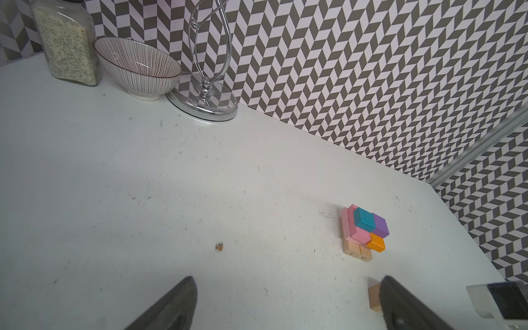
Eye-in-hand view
is the chrome stand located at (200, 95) on the gripper's right side
(a) No (b) Yes
-> a
Q: lateral offset of the striped bowl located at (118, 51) from the end effector's fingertips.
(a) right: 28.0 centimetres (b) left: 28.0 centimetres
-> b
Give me the fingertip distance to the spice jar.
(a) 40.2 centimetres (b) 62.9 centimetres
-> a
Estimate how much forward motion is left before the fingertips draw even with the striped bowl.
(a) 7.7 centimetres (b) 31.8 centimetres (c) 15.7 centimetres (d) 3.8 centimetres
-> b
fingertips to the chrome stand, forward component along the approach axis only?
(a) 58.2 centimetres (b) 35.7 centimetres (c) 154.7 centimetres (d) 94.9 centimetres
-> b
